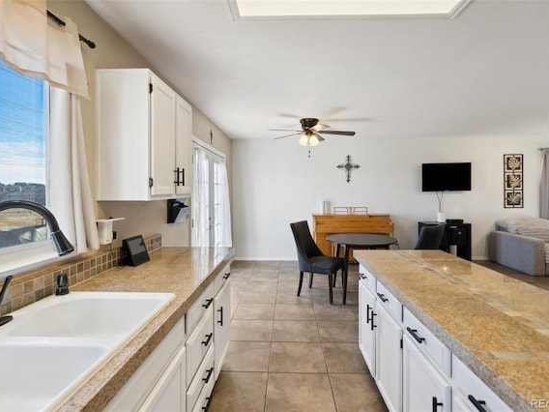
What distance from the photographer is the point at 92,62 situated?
1.64 metres

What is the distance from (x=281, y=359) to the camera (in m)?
2.26

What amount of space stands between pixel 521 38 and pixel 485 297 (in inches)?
74.1

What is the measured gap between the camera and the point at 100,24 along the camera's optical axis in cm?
172

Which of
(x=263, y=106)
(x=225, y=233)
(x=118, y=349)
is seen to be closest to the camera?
(x=118, y=349)

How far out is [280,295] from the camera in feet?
12.0

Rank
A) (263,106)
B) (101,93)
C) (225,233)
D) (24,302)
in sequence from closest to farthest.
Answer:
(24,302)
(101,93)
(263,106)
(225,233)

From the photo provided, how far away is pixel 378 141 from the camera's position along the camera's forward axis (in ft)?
17.5

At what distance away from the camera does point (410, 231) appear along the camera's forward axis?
532cm

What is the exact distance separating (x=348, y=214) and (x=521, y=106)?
9.45 ft

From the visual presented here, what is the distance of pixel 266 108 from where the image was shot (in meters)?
3.46

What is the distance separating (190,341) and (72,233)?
776 millimetres

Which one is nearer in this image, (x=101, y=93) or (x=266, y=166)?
(x=101, y=93)

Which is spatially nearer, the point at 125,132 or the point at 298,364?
the point at 125,132

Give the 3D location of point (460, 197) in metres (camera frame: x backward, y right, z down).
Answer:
(-5.26, 3.61, -0.16)

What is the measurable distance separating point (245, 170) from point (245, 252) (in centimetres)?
163

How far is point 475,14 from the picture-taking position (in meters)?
1.63

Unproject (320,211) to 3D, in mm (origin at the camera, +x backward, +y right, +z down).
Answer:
(-5377, 901, 103)

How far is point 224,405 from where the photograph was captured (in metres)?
1.79

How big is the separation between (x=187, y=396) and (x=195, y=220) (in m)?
2.36

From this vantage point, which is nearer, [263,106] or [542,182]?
[263,106]

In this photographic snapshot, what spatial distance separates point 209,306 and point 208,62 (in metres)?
1.86

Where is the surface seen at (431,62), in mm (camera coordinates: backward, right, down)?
(-2230, 1287, -1174)
